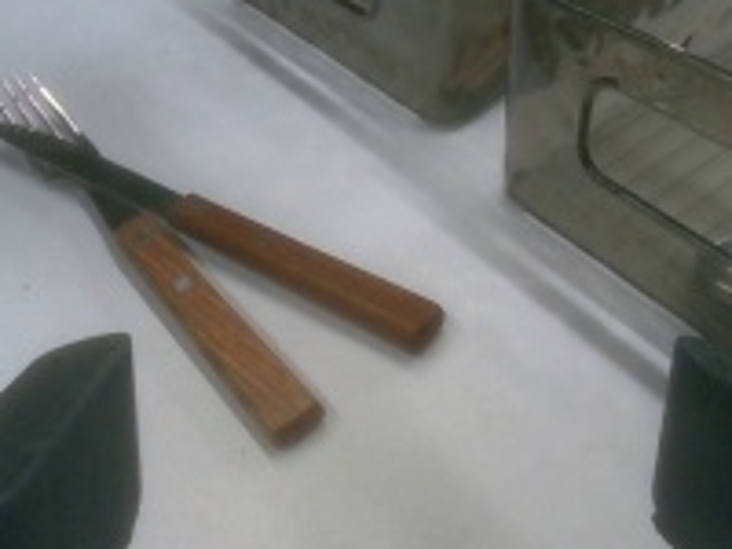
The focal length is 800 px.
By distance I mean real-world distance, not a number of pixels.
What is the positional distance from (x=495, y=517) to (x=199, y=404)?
0.09m

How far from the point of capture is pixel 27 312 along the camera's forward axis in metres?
0.25

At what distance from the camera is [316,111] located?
30.9 cm

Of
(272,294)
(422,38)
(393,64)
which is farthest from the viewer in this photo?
(393,64)

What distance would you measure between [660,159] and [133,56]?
220 mm

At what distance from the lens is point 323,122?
0.997ft

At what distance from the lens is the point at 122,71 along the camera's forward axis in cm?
33.9

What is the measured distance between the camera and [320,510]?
19.7 centimetres

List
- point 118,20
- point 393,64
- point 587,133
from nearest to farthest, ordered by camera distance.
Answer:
point 587,133
point 393,64
point 118,20

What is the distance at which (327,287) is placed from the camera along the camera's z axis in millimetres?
234

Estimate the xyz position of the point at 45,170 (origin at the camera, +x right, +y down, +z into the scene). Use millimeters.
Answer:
(-122, -39, 299)

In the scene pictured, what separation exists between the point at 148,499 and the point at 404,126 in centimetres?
16.4

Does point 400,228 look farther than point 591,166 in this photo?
Yes

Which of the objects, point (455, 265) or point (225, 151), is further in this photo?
point (225, 151)

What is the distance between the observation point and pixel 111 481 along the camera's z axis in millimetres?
88

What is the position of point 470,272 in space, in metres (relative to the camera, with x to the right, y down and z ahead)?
(0.032, 0.000, 0.247)

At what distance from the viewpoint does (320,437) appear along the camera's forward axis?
0.21 meters

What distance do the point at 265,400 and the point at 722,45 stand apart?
0.22m

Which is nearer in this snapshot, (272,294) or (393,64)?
(272,294)

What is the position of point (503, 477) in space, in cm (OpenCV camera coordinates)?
(3.4, 5.1, 19.9)

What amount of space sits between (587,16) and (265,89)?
0.16 meters

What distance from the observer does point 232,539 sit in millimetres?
193

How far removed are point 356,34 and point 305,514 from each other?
183 mm
